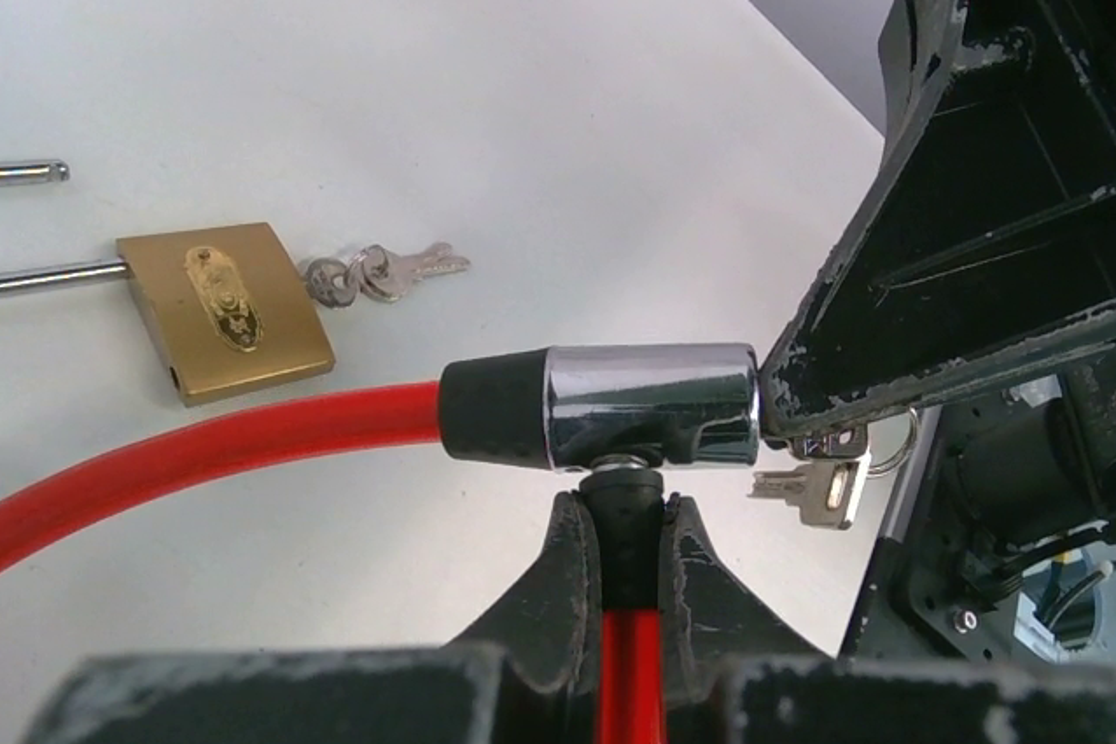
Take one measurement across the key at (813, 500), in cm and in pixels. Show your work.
Physical size ≈ 1.3 cm
Opposite edges: (807, 464), (818, 526)
Size in the image = √((818 - 807)² + (526 - 464)²) = 63 px
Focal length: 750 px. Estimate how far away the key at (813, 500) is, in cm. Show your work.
Depth = focal length × physical size / size in the image = 750 × 1.3 / 63 = 15.5 cm
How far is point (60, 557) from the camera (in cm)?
19.5
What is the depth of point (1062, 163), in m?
0.149
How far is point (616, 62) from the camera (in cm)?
41.8
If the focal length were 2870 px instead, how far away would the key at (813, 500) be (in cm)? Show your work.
Depth = focal length × physical size / size in the image = 2870 × 1.3 / 63 = 59.2 cm
